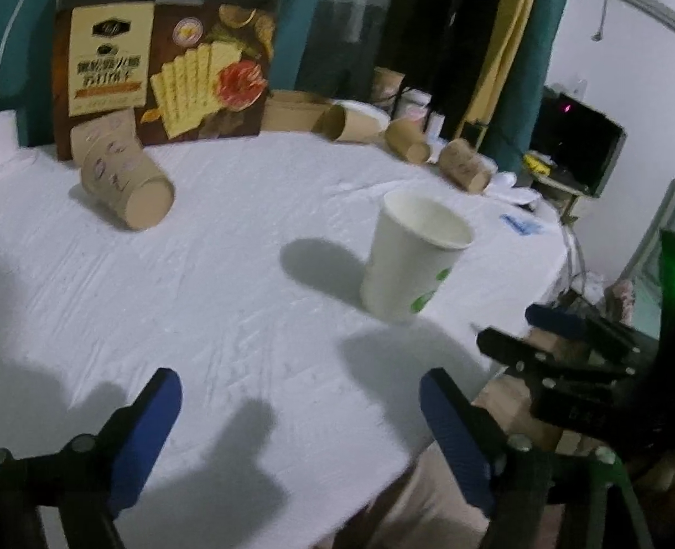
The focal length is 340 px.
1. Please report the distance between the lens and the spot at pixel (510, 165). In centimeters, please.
111.5 centimeters
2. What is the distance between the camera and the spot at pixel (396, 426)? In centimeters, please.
19.5 centimeters
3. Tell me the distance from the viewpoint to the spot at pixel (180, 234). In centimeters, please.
28.4 centimeters
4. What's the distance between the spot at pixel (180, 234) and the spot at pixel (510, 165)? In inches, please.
47.7 inches
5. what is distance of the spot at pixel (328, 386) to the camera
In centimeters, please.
20.5 centimeters
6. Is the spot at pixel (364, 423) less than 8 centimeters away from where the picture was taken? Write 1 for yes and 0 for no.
0
